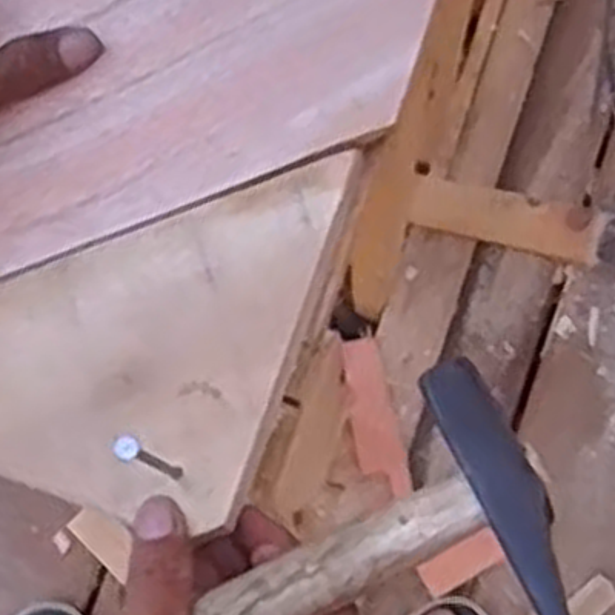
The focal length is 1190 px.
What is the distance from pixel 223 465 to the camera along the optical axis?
44.4cm

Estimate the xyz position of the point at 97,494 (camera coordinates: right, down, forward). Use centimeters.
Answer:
(-7.8, 6.9, 45.1)

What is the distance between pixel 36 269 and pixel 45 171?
0.129 feet

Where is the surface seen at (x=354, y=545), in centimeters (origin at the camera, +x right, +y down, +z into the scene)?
(1.6, 8.2, 41.6)

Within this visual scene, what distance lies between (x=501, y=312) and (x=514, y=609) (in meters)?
0.295

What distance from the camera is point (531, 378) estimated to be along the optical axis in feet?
3.983

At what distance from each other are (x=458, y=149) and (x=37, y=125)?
822 mm

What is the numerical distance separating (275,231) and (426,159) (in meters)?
0.797

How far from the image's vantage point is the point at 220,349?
1.480 ft

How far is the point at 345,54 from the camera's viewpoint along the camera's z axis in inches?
18.53

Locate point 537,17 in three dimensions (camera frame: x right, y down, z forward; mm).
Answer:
(247, -312, 1251)

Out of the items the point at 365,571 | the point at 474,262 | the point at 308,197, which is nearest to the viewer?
the point at 365,571

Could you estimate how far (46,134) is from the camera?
1.564 feet

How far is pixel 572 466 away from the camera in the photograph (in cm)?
119.9

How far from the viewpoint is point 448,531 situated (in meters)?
0.413

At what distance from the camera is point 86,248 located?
0.469 metres

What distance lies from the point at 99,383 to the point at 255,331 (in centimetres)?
6.2

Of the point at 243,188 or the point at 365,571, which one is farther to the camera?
the point at 243,188

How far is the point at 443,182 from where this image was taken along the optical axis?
1.218 meters

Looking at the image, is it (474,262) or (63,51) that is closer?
(63,51)

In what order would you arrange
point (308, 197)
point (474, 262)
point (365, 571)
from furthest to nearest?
1. point (474, 262)
2. point (308, 197)
3. point (365, 571)

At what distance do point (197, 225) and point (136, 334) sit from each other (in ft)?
0.160
